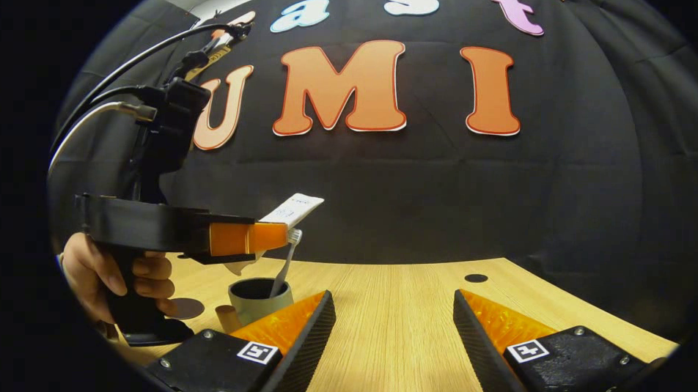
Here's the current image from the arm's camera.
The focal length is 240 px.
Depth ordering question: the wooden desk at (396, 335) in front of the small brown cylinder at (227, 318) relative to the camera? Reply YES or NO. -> NO
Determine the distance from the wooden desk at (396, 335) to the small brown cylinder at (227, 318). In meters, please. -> Close to 0.204 m.
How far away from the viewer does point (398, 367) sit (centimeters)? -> It's roughly 17.9 cm from the lens.
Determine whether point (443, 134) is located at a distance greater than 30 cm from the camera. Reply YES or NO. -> YES
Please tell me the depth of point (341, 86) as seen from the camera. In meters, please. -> Around 0.524 m.
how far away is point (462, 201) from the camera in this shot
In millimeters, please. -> Approximately 503 mm.
